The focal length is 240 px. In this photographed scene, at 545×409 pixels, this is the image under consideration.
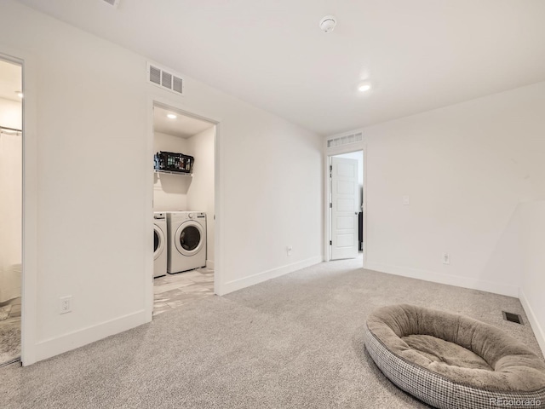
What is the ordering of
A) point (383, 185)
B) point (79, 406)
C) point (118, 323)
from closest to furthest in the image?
1. point (79, 406)
2. point (118, 323)
3. point (383, 185)

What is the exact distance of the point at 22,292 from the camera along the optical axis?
159 cm

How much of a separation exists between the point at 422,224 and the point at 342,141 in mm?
1889

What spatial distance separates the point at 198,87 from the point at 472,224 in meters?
3.67

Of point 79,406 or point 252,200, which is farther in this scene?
point 252,200

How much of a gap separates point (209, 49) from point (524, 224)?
3.62m

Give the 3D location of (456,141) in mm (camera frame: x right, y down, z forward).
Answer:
(2411, -819, 3123)

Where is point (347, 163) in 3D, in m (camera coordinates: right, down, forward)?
(1.49, -0.82, 4.71)

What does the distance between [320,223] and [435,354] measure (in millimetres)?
2980

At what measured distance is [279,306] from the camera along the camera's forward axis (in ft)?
8.13

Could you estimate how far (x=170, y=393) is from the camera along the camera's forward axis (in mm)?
1321

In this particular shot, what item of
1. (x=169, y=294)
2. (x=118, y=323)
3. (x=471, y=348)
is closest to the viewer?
(x=471, y=348)

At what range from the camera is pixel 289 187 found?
3777mm

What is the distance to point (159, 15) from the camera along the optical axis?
5.59 ft

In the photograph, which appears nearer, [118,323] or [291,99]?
[118,323]

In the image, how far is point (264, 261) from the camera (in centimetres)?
335

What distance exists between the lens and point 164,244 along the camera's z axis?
11.8 ft

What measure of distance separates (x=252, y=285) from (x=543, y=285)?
2.67m

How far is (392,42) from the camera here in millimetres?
1953

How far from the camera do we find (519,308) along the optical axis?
2426mm

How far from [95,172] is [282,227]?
241cm

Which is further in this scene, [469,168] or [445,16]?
[469,168]

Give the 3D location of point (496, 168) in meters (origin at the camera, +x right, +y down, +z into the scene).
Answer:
(2.68, -0.43, 2.85)
